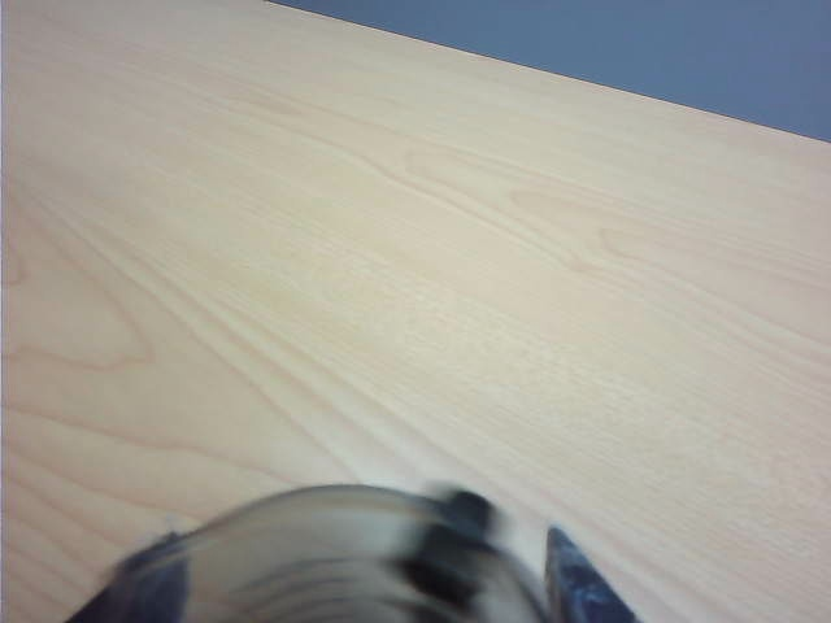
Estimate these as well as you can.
how far forward must the claw go to be level with the cup seen at 325,558
Answer:
2.6cm.
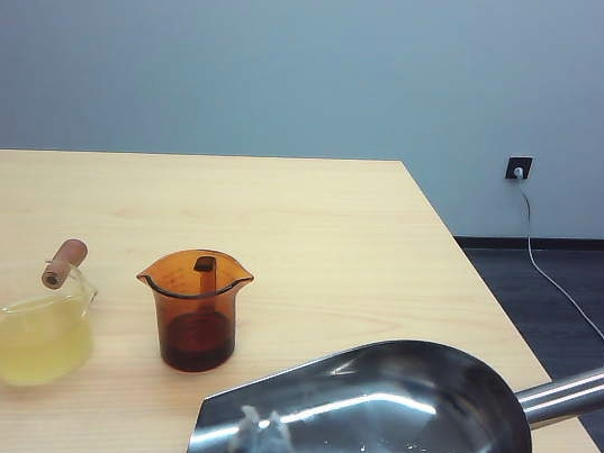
how far forward must the claw go to be level with the steel scoop seen at 394,414
Answer:
12.4cm.
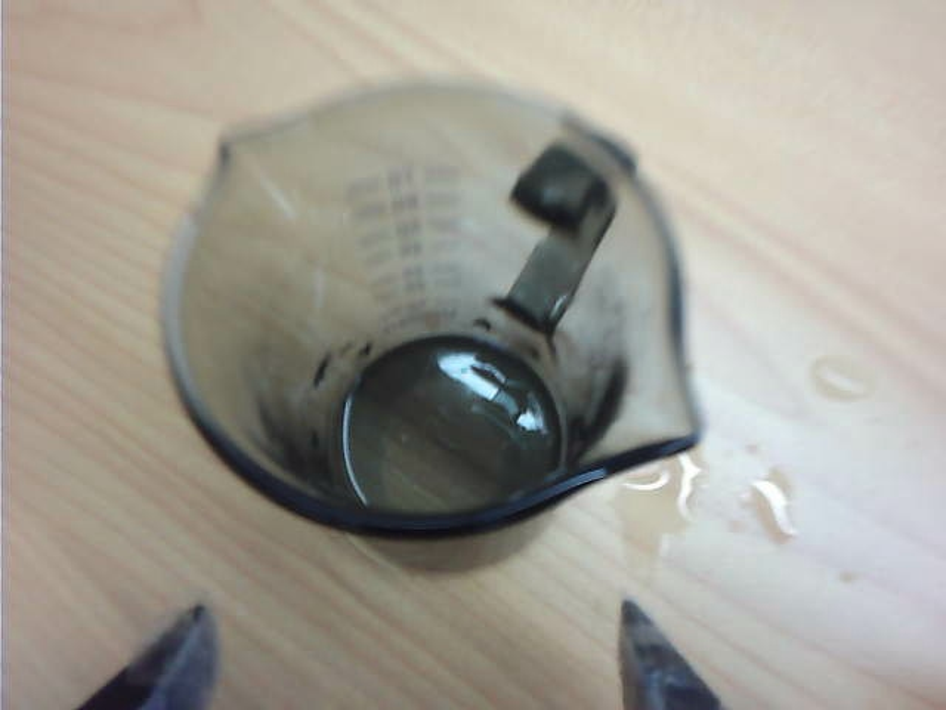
how far forward must the claw go to be level with the cup seen at 430,327
Answer:
6.0cm.
